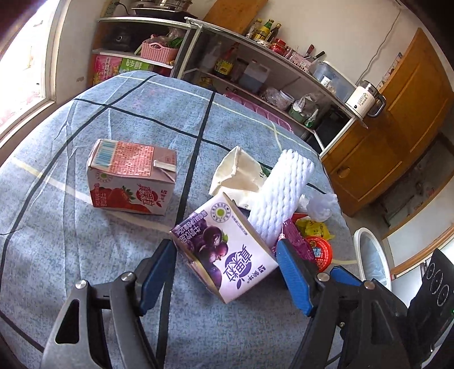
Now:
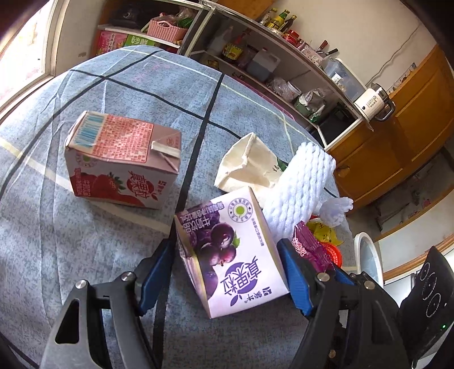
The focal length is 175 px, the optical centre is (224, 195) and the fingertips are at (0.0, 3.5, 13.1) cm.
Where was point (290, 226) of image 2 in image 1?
[274, 224]
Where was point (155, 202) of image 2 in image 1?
[159, 208]
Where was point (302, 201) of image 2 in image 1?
[283, 202]
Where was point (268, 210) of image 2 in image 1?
[254, 211]
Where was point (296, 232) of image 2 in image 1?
[283, 230]
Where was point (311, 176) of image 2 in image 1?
[291, 179]
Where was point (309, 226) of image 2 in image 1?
[299, 224]
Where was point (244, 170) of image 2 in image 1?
[234, 179]
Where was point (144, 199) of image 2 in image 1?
[150, 207]
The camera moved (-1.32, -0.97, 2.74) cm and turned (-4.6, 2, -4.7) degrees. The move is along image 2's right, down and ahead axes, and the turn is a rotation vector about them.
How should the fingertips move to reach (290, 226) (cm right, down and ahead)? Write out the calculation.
Same point in image 1: (274, 224)
Lens distortion: small
Without the rotation = (274, 224) rotated by (4.6, -2, 4.7) degrees = (265, 213)
Parallax in x = 265 - 290 = -25 px
Pixels from centre = 265 - 224 = 41 px
Depth = (focal length × move right - pixels from centre × move ahead) / parallax = (175 × (-1.32) - 41 × 2.74) / (-25) = (-231 - 112.34) / (-25) = -343.34 / (-25) = 13.7 cm
Right of the camera ≈ 5.5 cm
Down from the camera ≈ 2.6 cm
From the fingertips = (right, down, depth) - fingertips = (5.5, 2.6, 13.7) - (0.0, 3.5, 13.1) = (5.5, -0.9, 0.6) cm
If I closed now, would that point be between the fingertips? no
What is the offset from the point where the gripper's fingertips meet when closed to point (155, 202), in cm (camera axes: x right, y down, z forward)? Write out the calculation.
Same point in image 1: (159, 208)
Lens distortion: small
Without the rotation = (159, 208) rotated by (4.6, -2, 4.7) degrees = (152, 188)
Parallax in y = 188 - 202 = -14 px
Pixels from centre = 188 - 195 = -7 px
Depth = (focal length × move down - pixels from centre × move ahead) / parallax = (175 × (-0.97) - (-7) × 2.74) / (-14) = (-169.75 - (-19.18)) / (-14) = -150.57 / (-14) = 10.8 cm
Right of the camera ≈ -4.5 cm
Down from the camera ≈ 0.5 cm
From the fingertips = (right, down, depth) - fingertips = (-4.5, 0.5, 10.8) - (0.0, 3.5, 13.1) = (-4.5, -3.0, -2.3) cm
If I closed now, would that point be between the fingertips? no
